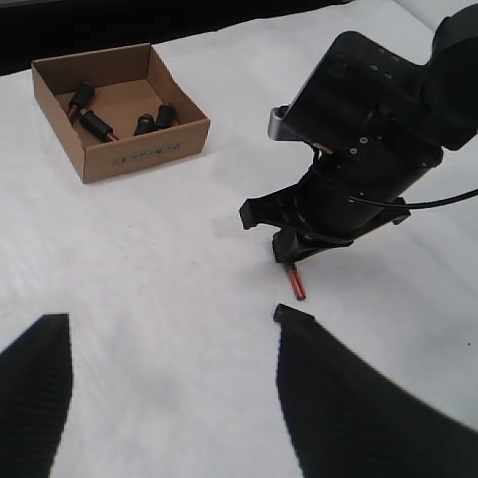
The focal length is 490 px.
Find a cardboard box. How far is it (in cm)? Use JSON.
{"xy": [131, 79], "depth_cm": 63.2}
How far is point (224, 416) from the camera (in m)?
0.404
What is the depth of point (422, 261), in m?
0.537
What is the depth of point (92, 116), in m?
0.559
